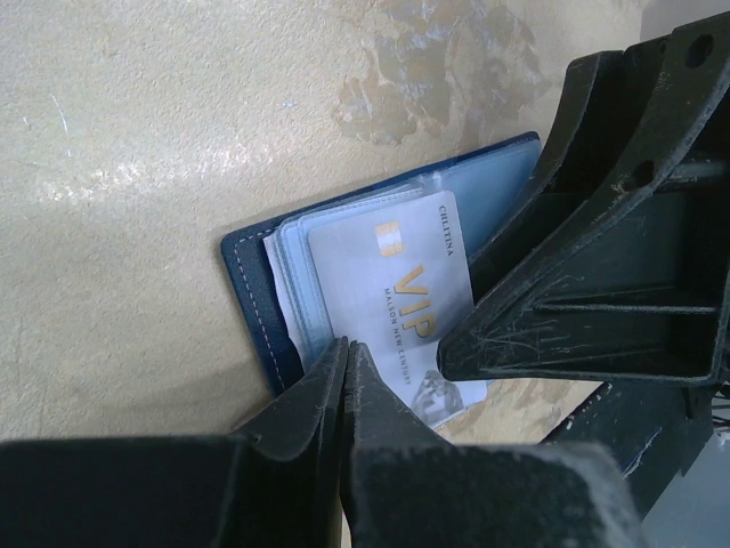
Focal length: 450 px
Along the camera's viewing axis, the spot at (589, 99) is 15.3 cm out.
From the lens, the spot at (321, 308) is about 14.7 cm away.
The 3D distance between the spot at (325, 273) and the spot at (83, 160) comes to 7.3 cm.
The photo places the spot at (83, 160) at a depth of 11.4 cm.
The spot at (156, 524) has a depth from the camera of 2.9 cm.
The camera sees the spot at (664, 145) at a depth of 11.6 cm.
Measured point to point, the spot at (499, 127) and the spot at (321, 308) are 12.5 cm apart.
